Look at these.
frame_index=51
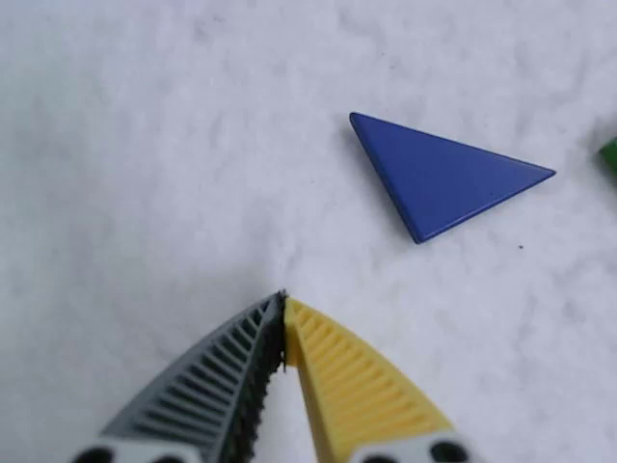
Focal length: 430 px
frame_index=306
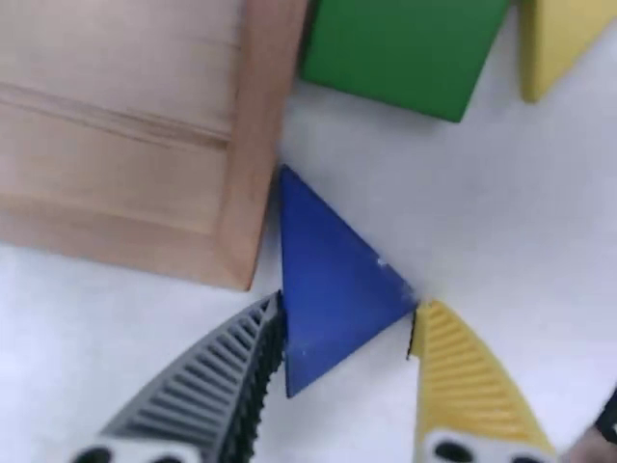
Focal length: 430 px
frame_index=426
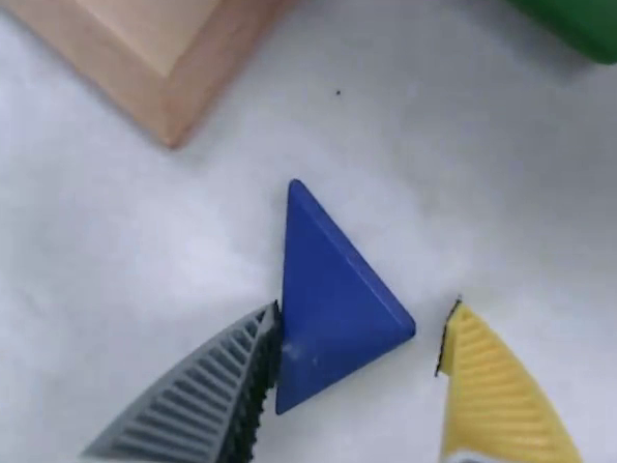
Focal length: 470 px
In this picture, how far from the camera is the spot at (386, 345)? 115 mm
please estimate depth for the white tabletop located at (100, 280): 132 mm
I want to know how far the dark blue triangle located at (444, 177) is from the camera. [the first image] 130 mm
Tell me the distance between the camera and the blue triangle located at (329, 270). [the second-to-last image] 111 mm
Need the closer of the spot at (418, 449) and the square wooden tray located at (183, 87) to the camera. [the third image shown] the square wooden tray located at (183, 87)
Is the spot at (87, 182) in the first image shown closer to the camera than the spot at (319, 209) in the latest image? nope
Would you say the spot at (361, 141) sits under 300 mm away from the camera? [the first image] yep
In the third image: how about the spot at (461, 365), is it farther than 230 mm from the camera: nope
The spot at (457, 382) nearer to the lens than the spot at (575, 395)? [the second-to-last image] yep
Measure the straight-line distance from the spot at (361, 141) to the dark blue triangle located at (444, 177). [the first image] 28 mm
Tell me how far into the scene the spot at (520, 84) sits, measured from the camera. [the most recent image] 103 mm
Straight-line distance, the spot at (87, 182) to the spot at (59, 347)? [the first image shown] 55 mm
